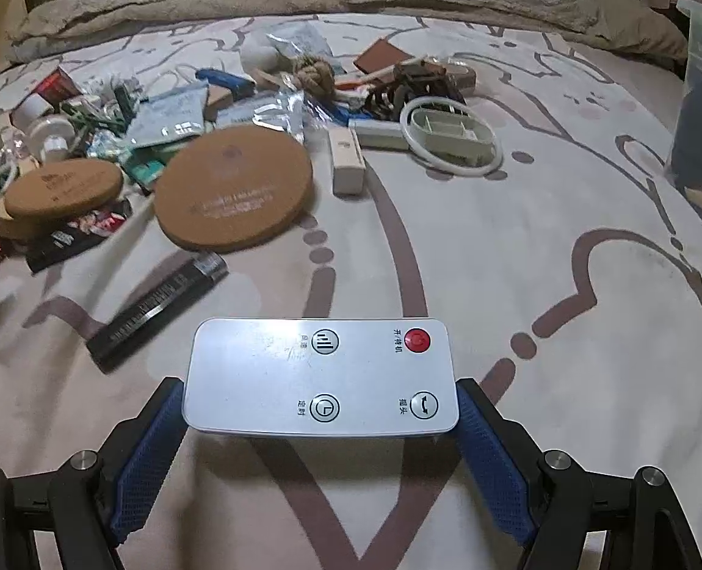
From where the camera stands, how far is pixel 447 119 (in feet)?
0.899

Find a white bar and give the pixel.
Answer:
[347, 158]

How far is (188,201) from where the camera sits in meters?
0.200

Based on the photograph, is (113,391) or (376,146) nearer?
(113,391)

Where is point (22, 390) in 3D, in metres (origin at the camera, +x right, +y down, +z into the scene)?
(-0.151, 0.050, 0.120)

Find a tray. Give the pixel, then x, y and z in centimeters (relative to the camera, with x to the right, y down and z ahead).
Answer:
(451,137), at (7.2, -10.2, 24.3)

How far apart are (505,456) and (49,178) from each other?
1.032 feet

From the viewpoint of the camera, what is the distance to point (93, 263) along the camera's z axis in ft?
0.560

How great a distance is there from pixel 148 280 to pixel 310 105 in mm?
184

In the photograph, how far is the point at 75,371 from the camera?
0.134 m

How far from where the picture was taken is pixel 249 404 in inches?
4.11

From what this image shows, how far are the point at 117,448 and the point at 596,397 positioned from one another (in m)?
0.177

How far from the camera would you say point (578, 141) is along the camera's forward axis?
30.4cm

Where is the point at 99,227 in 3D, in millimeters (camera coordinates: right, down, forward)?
(-148, -34, 186)

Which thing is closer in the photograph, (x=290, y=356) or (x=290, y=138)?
(x=290, y=356)

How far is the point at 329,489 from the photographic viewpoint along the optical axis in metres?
0.112

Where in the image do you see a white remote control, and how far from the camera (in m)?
(323, 378), 0.111 m

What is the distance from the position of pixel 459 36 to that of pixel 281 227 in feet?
1.901

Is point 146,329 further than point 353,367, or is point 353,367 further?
point 146,329

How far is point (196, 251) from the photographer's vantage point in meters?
0.189
